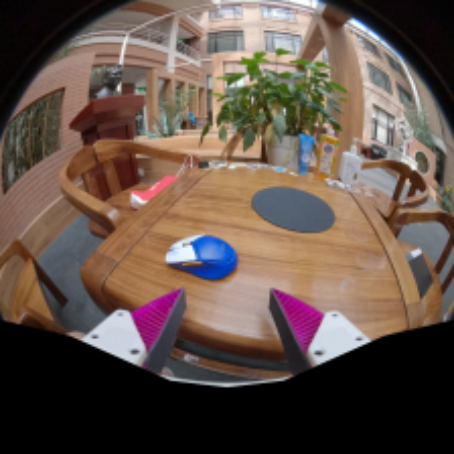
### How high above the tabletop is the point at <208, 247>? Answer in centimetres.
It's 3.5 cm up.

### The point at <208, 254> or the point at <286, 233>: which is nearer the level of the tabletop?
It's the point at <286, 233>.

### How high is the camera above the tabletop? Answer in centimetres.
The camera is at 20.7 cm.

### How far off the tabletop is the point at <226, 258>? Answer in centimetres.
It's 2.6 cm up.

